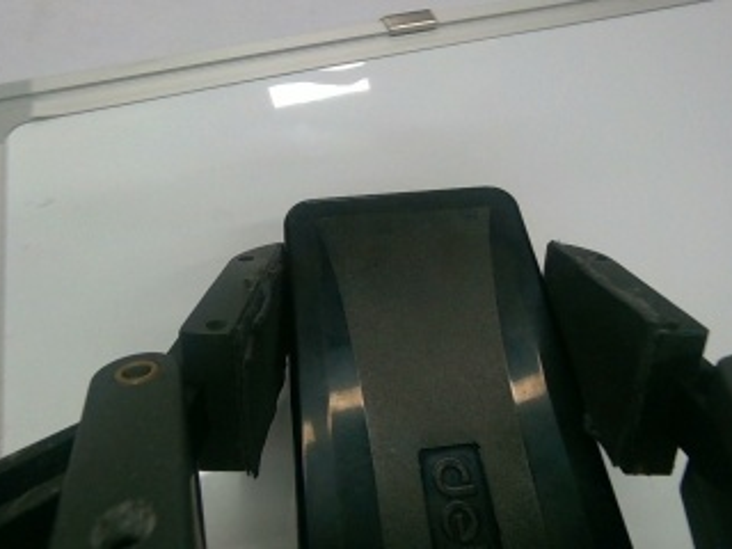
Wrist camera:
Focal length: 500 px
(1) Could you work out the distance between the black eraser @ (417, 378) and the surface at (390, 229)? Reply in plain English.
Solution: The segment joining the black eraser @ (417, 378) and the surface at (390, 229) has a length of 0.028 metres.
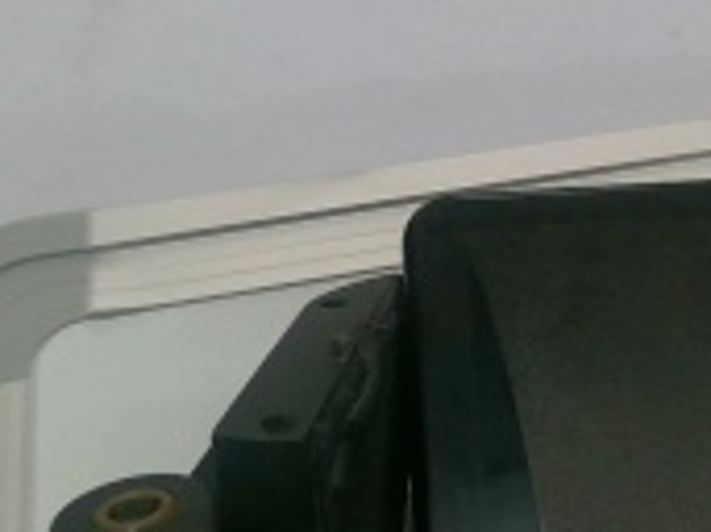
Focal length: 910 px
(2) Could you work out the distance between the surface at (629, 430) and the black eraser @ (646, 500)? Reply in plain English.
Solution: The segment joining the surface at (629, 430) and the black eraser @ (646, 500) has a length of 0.007 metres.
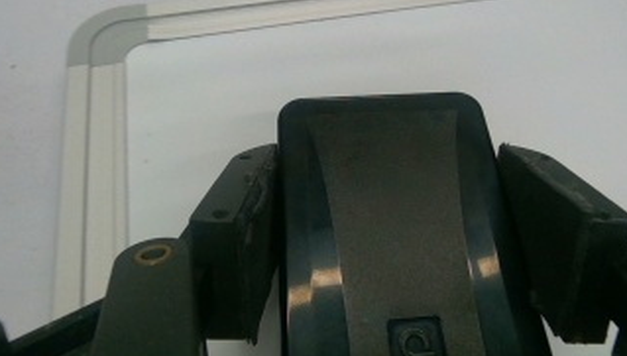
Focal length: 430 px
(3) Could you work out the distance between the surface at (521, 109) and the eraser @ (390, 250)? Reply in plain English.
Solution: The segment joining the surface at (521, 109) and the eraser @ (390, 250) has a length of 0.094 metres.
